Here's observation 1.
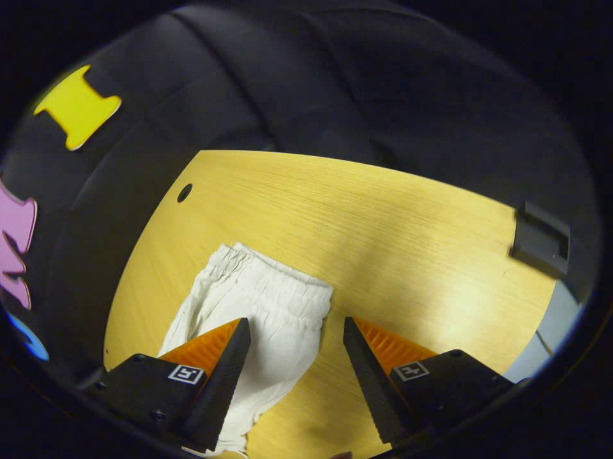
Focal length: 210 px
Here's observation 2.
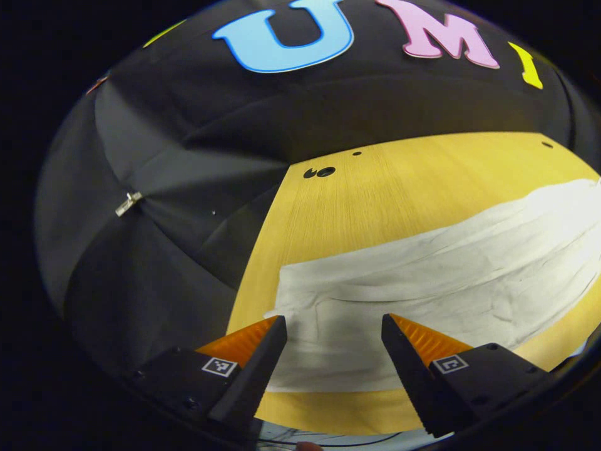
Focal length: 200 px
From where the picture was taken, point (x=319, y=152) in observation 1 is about 605mm away.
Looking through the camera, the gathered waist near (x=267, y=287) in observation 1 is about 176mm away.
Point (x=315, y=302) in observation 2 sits 231mm from the camera.
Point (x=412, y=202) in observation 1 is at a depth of 182mm.
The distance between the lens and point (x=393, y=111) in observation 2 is 422mm.
